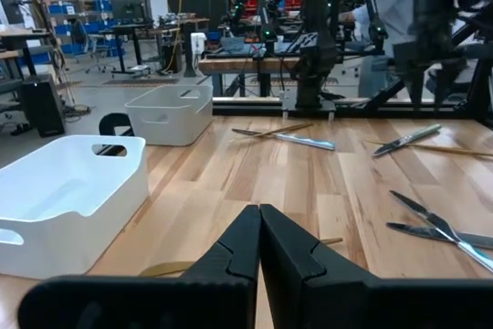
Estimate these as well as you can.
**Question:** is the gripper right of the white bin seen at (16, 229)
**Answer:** yes

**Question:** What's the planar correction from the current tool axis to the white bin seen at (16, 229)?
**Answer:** 0.203m left / 0.085m down

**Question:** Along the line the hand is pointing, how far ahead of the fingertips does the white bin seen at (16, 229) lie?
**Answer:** 0.127m

